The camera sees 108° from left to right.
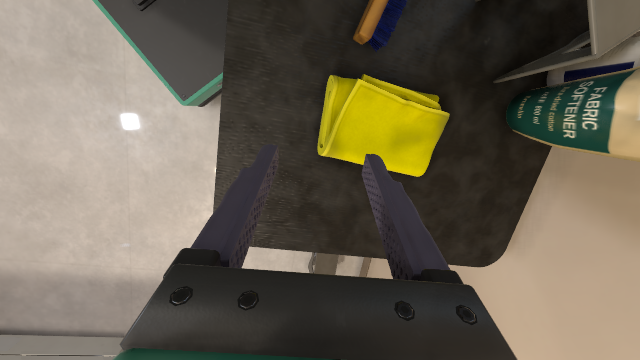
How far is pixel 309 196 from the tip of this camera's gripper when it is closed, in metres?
0.247

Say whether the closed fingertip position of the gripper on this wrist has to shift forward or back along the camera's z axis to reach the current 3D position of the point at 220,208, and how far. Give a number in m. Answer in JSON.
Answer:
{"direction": "back", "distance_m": 0.071}

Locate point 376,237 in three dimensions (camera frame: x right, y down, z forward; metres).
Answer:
(0.109, 0.111, 0.452)

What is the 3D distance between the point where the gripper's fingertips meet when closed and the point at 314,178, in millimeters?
235

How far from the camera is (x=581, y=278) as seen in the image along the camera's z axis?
1.341 feet

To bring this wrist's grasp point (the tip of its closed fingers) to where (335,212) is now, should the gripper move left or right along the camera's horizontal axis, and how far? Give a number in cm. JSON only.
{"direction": "right", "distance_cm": 2.7}

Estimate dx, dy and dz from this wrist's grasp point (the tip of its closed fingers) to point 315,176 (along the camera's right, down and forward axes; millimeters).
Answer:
(-9, 8, 234)

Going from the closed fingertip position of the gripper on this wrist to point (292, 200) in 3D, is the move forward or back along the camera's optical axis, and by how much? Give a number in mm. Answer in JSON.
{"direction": "forward", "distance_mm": 241}

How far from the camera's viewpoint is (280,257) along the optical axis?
125.8 cm

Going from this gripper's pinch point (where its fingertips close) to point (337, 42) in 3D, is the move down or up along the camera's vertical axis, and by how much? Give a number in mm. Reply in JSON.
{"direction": "up", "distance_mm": 190}

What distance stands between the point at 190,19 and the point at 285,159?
0.651 meters

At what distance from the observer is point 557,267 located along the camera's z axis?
445 mm

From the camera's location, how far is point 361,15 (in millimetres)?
341

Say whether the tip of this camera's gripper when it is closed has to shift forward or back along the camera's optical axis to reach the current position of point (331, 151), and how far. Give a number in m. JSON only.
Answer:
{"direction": "forward", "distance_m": 0.192}

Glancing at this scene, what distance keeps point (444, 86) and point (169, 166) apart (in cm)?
111.3

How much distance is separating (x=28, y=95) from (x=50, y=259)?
745 mm

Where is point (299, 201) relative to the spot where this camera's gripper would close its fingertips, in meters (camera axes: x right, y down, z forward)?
(-0.037, 0.052, 0.243)

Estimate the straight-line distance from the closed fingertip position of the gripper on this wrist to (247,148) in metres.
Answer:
0.240

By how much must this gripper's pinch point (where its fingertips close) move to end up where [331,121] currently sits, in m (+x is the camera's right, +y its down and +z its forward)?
(0.017, -0.076, 0.191)

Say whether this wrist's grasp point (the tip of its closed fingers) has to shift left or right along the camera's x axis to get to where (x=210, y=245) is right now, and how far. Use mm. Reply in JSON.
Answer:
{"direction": "left", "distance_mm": 38}
